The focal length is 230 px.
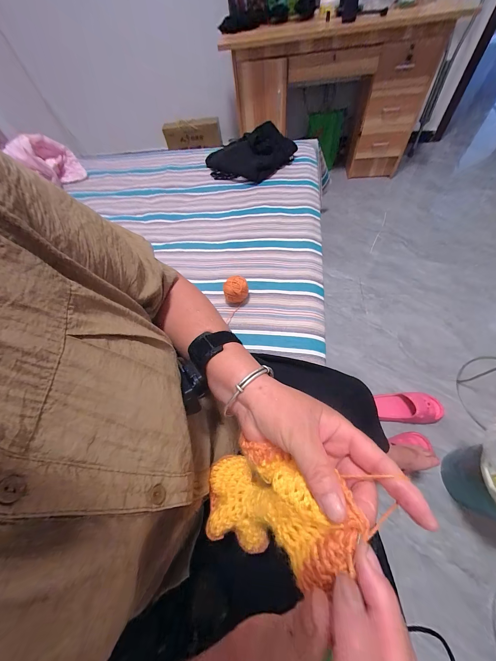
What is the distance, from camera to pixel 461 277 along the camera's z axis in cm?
126.0

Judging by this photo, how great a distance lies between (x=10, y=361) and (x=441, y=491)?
1.186 meters

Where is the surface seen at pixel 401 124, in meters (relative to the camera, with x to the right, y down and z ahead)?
(1.102, -1.481, 1.656)

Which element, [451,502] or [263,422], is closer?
[263,422]

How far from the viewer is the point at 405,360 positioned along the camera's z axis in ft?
3.368

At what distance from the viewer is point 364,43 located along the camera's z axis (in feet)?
5.093

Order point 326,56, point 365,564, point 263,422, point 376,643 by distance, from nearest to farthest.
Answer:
1. point 376,643
2. point 365,564
3. point 263,422
4. point 326,56

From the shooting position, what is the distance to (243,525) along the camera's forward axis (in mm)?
231

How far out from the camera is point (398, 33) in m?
1.575

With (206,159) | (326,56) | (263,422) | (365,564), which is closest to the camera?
(365,564)

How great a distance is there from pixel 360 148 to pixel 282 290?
1.865 meters

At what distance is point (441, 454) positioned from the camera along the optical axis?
838mm

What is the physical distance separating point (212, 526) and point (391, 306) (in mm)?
1243

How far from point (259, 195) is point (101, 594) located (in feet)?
3.269

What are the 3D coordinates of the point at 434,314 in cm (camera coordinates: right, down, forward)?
(91.8, -8.1, 113.4)

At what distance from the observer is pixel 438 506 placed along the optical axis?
78.4 cm

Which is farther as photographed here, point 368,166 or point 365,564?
point 368,166

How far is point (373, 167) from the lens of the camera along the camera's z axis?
6.351 feet

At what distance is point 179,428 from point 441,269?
1.680 m

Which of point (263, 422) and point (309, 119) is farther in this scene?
point (309, 119)

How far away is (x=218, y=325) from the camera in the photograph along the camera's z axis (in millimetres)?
277

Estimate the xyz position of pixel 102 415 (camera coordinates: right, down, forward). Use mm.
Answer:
(-103, 61, 163)

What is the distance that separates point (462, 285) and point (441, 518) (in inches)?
43.25
